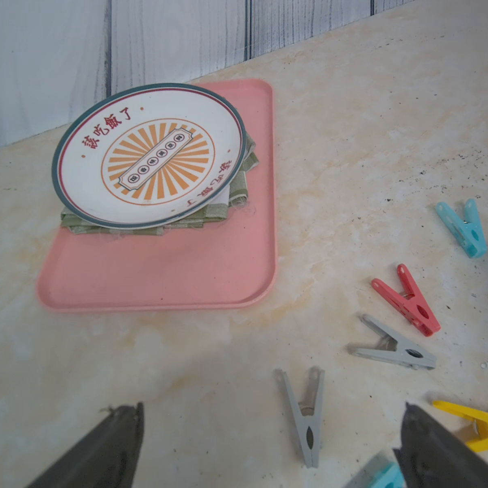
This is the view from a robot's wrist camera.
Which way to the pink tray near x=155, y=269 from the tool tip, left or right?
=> Left, no doubt.
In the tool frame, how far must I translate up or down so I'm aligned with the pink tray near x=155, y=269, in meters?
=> The TCP, moving up or down in the gripper's own frame to center on the pink tray near x=155, y=269, needs to go 0.036 meters down.
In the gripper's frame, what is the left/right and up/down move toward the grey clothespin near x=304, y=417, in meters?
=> The gripper should go 0.030 meters to the right and 0.082 meters down.
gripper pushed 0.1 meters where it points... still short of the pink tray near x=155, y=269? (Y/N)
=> Y
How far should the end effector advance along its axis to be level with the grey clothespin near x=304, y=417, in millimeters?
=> Approximately 54 millimeters.
